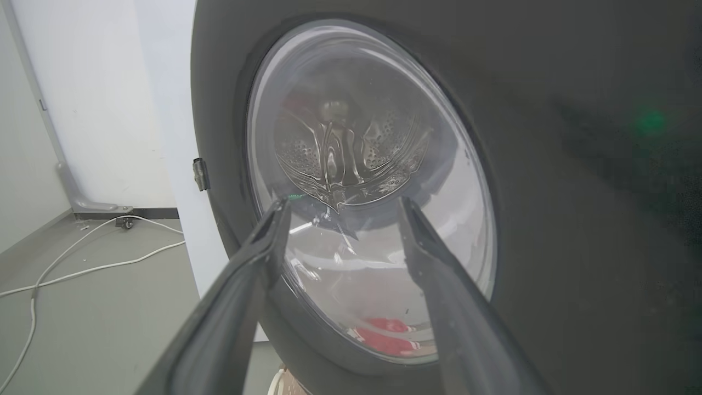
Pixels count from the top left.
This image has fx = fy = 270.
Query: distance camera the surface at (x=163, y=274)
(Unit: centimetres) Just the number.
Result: 82.7
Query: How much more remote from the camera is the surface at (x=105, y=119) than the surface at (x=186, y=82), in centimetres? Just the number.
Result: 54.0
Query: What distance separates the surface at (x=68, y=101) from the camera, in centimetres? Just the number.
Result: 86.0
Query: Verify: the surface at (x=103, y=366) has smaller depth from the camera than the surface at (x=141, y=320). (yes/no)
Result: yes
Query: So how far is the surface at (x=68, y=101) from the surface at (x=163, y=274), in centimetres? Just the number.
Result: 66.9
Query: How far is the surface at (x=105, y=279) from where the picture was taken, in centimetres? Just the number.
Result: 79.4
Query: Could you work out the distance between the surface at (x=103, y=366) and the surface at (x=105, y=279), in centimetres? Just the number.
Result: 32.7
